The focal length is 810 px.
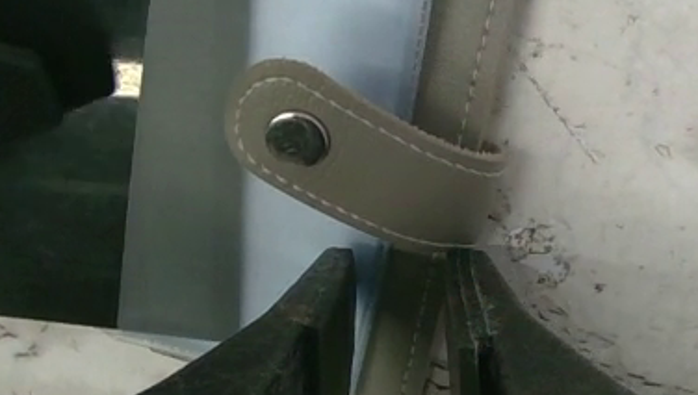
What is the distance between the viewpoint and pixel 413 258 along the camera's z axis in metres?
0.15

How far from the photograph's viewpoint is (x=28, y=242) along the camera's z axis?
16.6 cm

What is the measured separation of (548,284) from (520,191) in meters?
0.02

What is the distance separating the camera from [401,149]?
0.13 meters

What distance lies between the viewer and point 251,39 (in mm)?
143

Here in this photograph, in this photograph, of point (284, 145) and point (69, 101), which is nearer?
point (284, 145)

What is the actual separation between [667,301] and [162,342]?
10.0 cm

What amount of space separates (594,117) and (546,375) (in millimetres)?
64

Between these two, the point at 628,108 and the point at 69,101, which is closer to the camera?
the point at 628,108

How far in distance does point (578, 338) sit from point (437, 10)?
0.07 m

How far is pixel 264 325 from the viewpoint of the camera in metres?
0.11

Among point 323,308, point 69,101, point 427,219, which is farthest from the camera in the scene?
point 69,101

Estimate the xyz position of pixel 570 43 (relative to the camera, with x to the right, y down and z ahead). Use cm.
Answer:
(3.8, -2.6, 13.3)

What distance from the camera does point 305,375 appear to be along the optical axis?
0.10m

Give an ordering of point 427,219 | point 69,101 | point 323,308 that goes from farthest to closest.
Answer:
point 69,101, point 427,219, point 323,308

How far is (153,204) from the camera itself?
159mm

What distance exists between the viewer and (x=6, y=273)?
170mm

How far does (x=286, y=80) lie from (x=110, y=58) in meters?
0.04

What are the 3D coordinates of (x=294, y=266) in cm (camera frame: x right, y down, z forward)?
(-1.0, 1.3, 15.7)

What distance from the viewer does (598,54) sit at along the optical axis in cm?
13.2

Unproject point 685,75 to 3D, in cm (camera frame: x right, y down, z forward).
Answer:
(5.6, -2.0, 12.8)

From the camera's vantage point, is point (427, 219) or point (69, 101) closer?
point (427, 219)

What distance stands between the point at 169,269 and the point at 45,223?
0.03m
